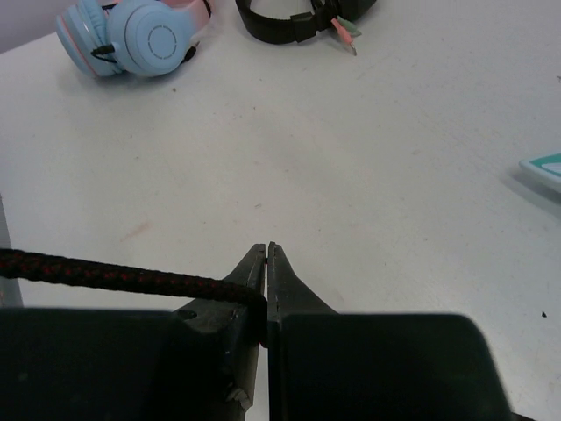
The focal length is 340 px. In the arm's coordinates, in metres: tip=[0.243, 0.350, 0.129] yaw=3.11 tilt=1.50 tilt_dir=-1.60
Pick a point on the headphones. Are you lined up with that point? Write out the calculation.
Headphones: pixel (138, 37)
Where the gripper would land if it went straight down: (287, 330)
Offset right in the image ≈ -0.147 m
Offset up in the image ≈ 0.281 m
Image right, in the arm's axes = (cos(yaw), sin(yaw)) = (cos(3.11), sin(3.11)) = (-1.000, 0.032)
Image up, in the arm's axes = (-sin(yaw), cos(yaw)) = (-0.032, -1.000)
Move = offset right × image right + offset up × image up = -0.147 × (-1.000, 0.032) + 0.281 × (-0.032, -1.000) = (0.138, -0.286) m
New position = tip + move = (0.243, 0.350) + (0.138, -0.286) = (0.381, 0.064) m
Length of the move = √(0.138² + (-0.286)²) = 0.318 m
Lined up (within 0.02 m)? 0.318 ≥ 0.02, so no
